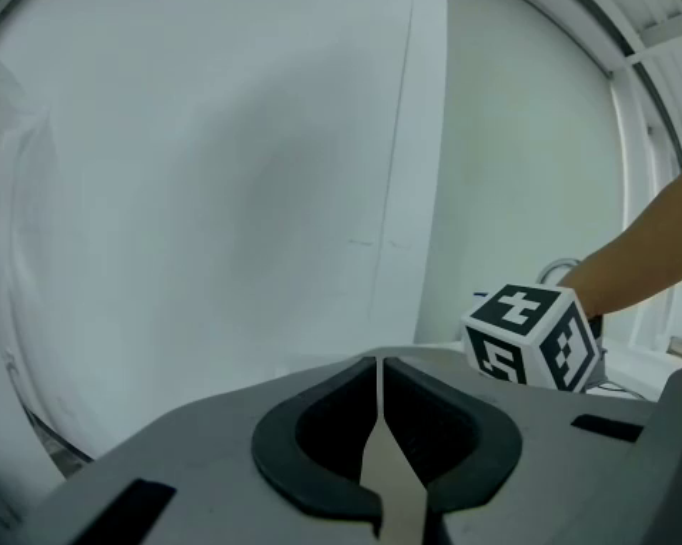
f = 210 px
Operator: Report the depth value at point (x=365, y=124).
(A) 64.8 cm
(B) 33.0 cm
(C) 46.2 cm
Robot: B
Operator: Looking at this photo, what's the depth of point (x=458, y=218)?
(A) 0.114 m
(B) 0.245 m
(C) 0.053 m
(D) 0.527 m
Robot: D
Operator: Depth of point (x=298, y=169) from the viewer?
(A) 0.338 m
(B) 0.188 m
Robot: A
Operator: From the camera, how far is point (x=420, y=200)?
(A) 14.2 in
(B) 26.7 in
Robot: A
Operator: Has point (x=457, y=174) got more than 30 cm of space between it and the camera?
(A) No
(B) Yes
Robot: B
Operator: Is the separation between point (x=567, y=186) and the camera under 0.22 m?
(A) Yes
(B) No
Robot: B
